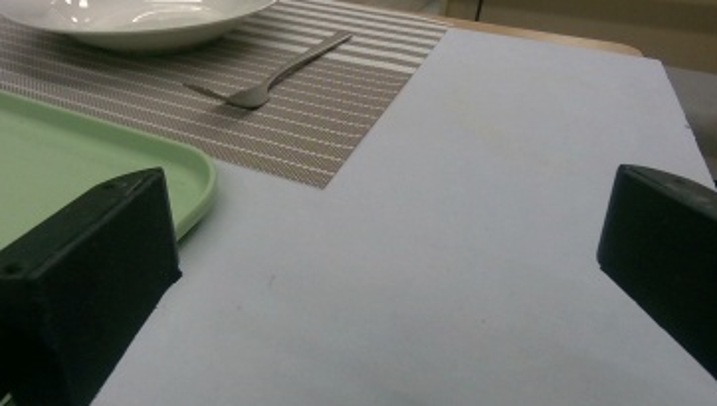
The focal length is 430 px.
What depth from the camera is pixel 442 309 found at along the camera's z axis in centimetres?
15.9

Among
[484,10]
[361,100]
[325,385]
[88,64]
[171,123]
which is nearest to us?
[325,385]

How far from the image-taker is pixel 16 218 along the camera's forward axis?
181 millimetres

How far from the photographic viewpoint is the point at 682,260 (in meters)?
0.07

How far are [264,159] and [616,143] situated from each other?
0.670ft

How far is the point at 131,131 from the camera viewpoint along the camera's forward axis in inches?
8.60

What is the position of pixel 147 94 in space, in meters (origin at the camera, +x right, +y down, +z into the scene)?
(-0.138, -0.072, 0.278)

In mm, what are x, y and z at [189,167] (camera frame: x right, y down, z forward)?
(-82, -17, 208)

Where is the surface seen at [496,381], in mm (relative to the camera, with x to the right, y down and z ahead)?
(44, 57, 138)

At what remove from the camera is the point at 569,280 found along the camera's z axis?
6.73 inches

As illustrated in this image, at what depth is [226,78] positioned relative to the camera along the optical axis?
0.30 m

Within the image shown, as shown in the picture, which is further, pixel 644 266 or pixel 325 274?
pixel 325 274

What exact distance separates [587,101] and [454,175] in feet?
0.46

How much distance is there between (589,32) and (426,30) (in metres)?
1.22

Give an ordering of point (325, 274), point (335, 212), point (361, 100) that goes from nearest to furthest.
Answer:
point (325, 274) < point (335, 212) < point (361, 100)

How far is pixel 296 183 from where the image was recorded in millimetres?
214

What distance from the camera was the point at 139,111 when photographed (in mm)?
260

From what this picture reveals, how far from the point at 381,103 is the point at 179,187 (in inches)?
5.46

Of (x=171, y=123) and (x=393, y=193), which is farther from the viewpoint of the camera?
(x=171, y=123)

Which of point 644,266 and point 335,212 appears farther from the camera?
point 335,212

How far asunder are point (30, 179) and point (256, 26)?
24.7 centimetres

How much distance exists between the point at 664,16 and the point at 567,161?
1407 mm

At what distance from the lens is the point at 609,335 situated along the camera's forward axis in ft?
0.50
